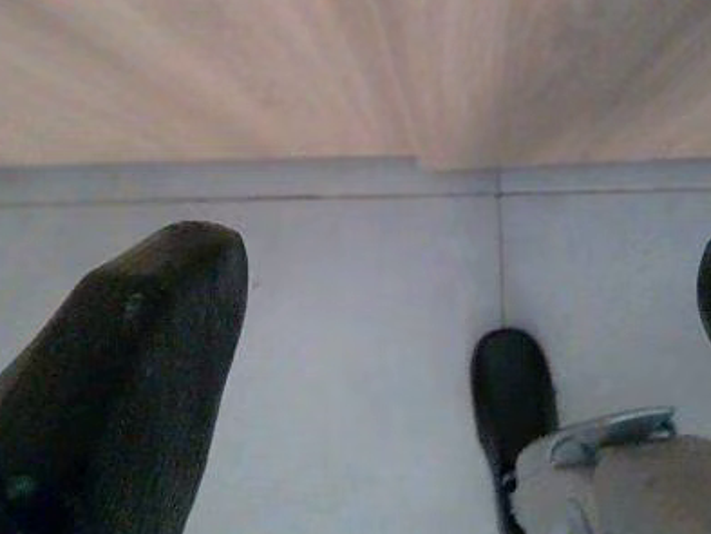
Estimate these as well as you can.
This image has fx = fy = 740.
**is the camera less than 51 inches away from the surface at <626, 176>
Options: No | Yes**
Yes

**Let me know the depth of the surface at <478, 174>.
Options: 42.1 inches | 26.6 inches**
26.6 inches

**distance camera the surface at <406, 227>
Options: 16.9 inches | 42.4 inches | 67.1 inches | 26.8 inches**
26.8 inches

**please estimate depth for the surface at <114, 362>
Options: 1.6 inches | 7.3 inches | 2.7 inches | 4.4 inches**
2.7 inches

